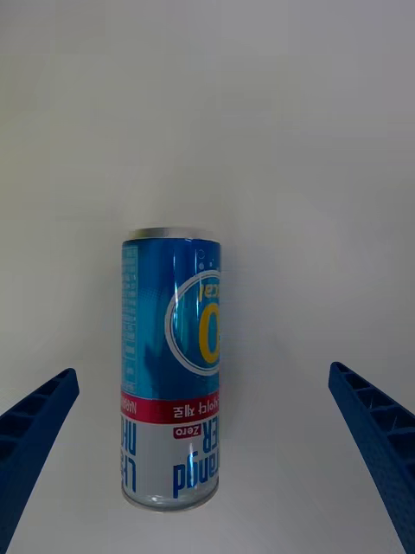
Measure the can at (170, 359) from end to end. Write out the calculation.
True size: about 13.2 cm
Endpoints: (170, 228), (170, 511)
Size in pixels = 511 - 228 = 283 px
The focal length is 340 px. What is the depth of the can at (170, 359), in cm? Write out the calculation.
Depth = focal length * true size / size in pixels = 340 * 13.2 / 283 = 15.9 cm
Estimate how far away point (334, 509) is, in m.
0.19
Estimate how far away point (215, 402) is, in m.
0.17
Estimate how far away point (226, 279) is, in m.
0.20
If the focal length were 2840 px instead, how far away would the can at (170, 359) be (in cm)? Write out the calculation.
Depth = focal length * true size / size in pixels = 2840 * 13.2 / 283 = 132.5 cm
